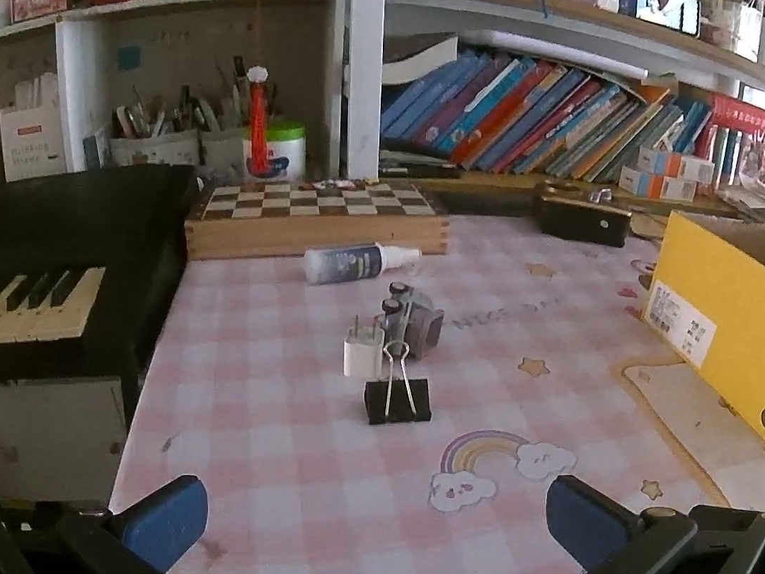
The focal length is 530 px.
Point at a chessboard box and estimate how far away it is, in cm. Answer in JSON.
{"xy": [254, 221], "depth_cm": 53.1}
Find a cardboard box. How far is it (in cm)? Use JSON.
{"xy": [734, 288], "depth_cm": 35.8}
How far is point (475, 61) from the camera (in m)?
0.681
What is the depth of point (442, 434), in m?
0.337
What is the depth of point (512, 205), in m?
0.741
